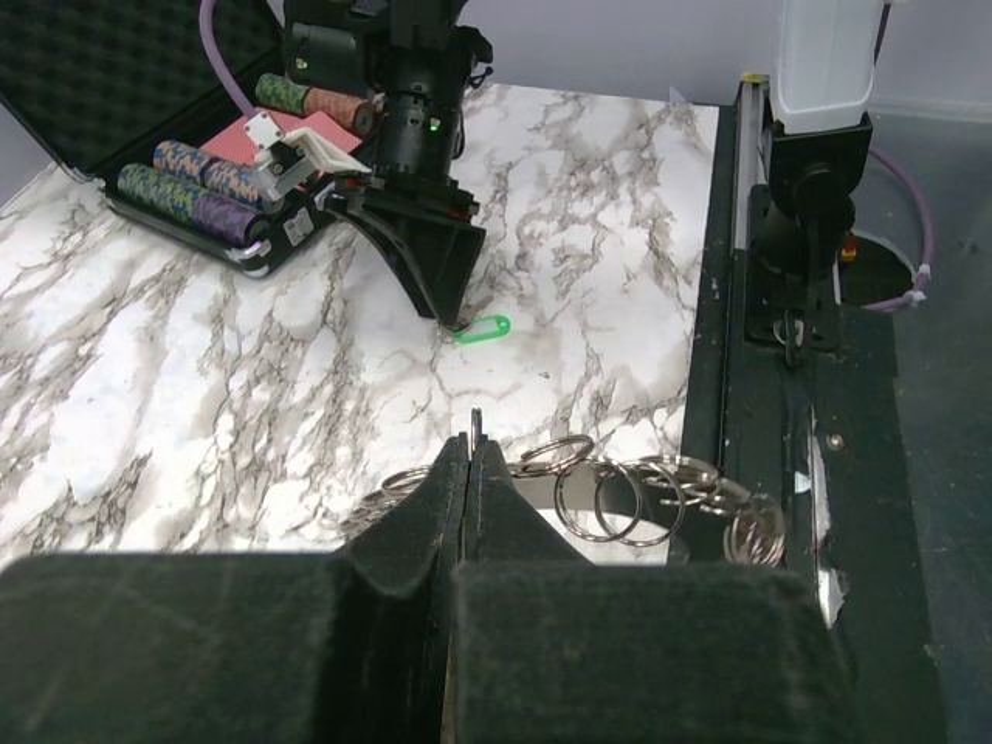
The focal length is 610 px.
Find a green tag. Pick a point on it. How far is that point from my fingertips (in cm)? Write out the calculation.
Where the fingertips would meet: pixel (474, 456), depth ≈ 14.9 cm
Green tag: pixel (493, 326), depth ≈ 50.5 cm
Ahead = object depth - fingertip depth = 50.5 - 14.9 = 35.6 cm
Right of the fingertips ≈ 0.1 cm
Down from the fingertips ≈ -6.3 cm
Distance = √(ahead² + right² + down²) = √(35.6² + 0.1² + (-6.3)²) = 36.2 cm
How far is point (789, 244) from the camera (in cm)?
48.8
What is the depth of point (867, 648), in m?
0.349
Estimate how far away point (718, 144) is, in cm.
64.3
